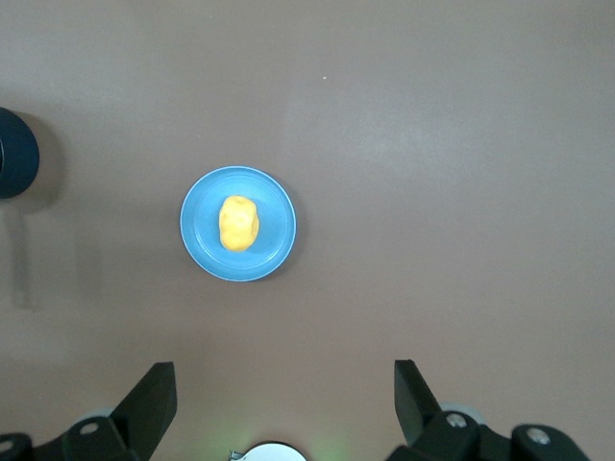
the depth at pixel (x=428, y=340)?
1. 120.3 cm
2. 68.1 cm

2

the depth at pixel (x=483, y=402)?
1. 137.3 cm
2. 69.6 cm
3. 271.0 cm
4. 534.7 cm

2

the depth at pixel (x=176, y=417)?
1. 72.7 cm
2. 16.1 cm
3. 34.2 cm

1

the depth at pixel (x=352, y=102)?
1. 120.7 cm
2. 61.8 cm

2

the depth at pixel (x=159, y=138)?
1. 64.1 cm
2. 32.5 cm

1

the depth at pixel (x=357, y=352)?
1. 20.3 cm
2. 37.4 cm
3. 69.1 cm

3

